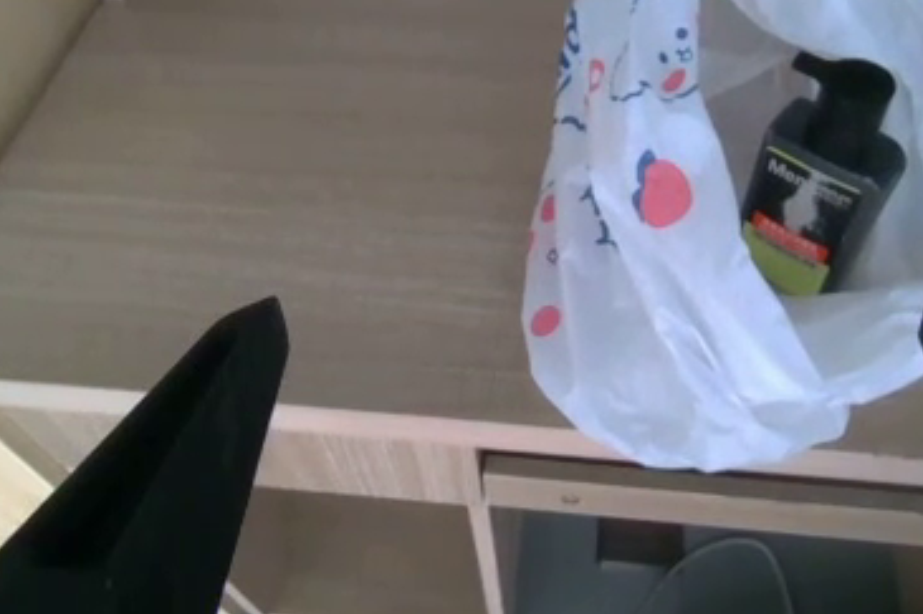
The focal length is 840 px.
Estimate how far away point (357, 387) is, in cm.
43.0
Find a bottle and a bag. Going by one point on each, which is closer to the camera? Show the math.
Bottle: at (830, 165), depth ≈ 38.2 cm
Bag: at (706, 375), depth ≈ 33.7 cm
Comparison: 33.7 < 38.2
Closer to the camera: bag
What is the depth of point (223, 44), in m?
0.587
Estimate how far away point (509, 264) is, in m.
0.476
